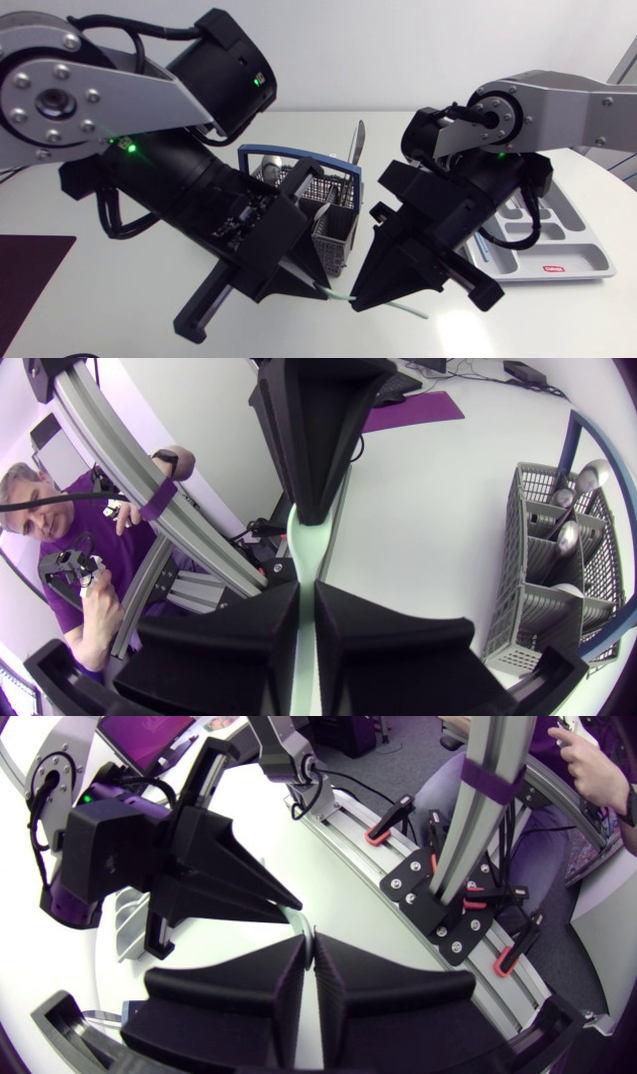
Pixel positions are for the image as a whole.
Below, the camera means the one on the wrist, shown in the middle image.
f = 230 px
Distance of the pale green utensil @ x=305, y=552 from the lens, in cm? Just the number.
10.8
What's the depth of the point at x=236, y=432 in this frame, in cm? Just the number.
142.2
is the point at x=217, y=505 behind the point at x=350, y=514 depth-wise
yes
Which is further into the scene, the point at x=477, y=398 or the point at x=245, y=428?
point at x=245, y=428
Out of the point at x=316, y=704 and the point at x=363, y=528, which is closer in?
point at x=316, y=704
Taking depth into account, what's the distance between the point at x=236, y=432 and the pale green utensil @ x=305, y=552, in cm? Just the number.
160.8
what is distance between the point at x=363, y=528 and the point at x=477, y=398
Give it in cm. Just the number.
62.9
